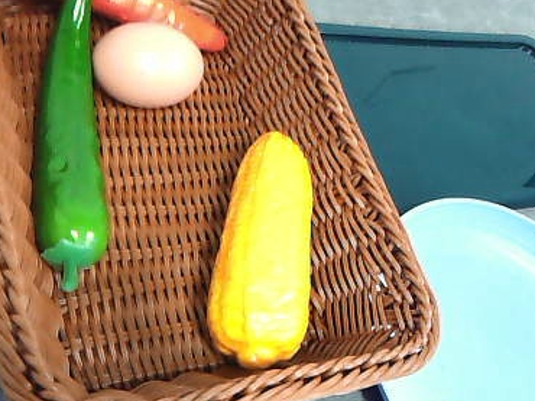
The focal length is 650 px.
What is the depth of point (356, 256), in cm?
34.2
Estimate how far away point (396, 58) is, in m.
0.513
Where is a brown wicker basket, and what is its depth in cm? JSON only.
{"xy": [110, 351], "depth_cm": 30.5}
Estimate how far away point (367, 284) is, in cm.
33.4
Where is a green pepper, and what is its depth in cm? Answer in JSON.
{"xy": [71, 210], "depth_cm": 29.2}
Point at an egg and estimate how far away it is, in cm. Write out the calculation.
Position in the image: (149, 65)
Edges: (94, 65), (203, 65)
Apparent size = 203 - 94 = 109 px
Actual size: about 5.8 cm
Depth = focal length * actual size / apparent size = 650 * 5.8 / 109 = 34.6 cm
